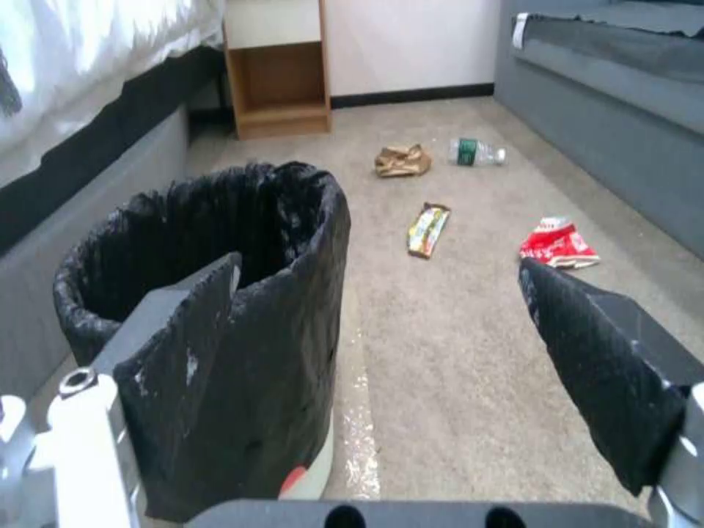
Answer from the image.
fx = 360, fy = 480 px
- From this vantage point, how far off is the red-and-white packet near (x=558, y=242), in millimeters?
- 765 mm
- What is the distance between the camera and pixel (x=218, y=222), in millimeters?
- 449 mm
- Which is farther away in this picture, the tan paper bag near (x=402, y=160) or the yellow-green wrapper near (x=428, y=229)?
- the tan paper bag
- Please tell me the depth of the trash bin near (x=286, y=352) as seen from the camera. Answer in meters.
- 0.287 m
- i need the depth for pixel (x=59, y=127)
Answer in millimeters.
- 578 mm
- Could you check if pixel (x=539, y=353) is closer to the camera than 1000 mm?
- yes
